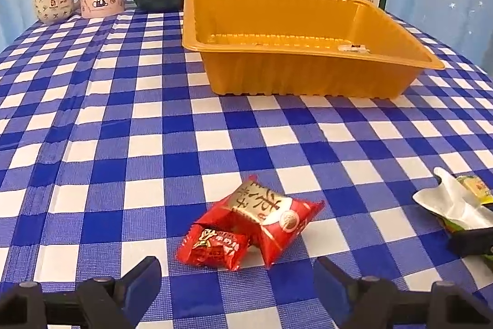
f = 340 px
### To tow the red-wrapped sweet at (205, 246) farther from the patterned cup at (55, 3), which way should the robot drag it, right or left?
Right.

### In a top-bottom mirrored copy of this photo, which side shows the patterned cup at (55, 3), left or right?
Left.

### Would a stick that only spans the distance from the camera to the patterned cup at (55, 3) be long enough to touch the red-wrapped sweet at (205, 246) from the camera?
Yes.

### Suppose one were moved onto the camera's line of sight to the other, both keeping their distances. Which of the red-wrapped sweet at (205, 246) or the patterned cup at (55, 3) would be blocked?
The patterned cup.

